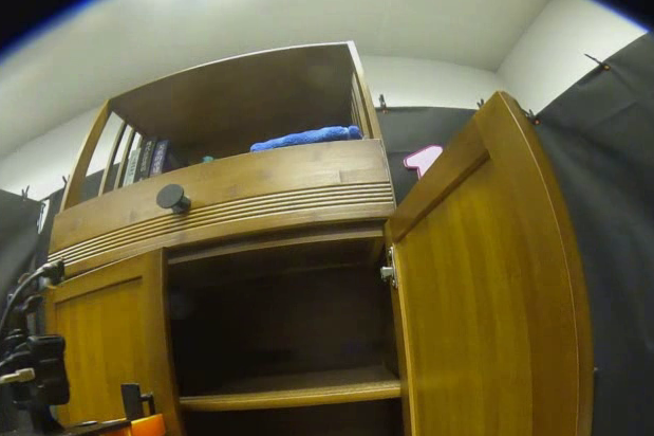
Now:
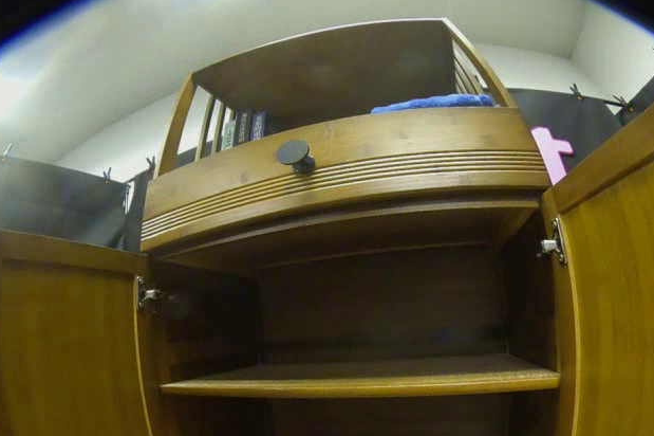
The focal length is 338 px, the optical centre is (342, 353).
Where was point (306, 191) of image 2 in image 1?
[184, 230]
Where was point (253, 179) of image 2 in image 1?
[139, 218]
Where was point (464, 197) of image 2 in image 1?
[321, 230]
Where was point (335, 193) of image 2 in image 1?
[207, 232]
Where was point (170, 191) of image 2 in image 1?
[72, 226]
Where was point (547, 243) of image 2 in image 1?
[386, 270]
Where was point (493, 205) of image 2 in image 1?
[347, 237]
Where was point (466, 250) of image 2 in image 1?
[343, 271]
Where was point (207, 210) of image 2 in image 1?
[103, 245]
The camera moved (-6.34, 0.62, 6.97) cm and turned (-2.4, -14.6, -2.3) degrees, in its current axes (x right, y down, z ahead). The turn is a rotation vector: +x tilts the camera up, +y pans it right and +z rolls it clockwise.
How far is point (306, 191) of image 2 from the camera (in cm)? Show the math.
In image 1: (184, 230)
Lens distortion: too large to triangulate
Depth by eye: about 36.8 cm
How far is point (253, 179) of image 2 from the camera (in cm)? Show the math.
In image 1: (139, 218)
Lens distortion: too large to triangulate
Depth by eye: about 39.0 cm
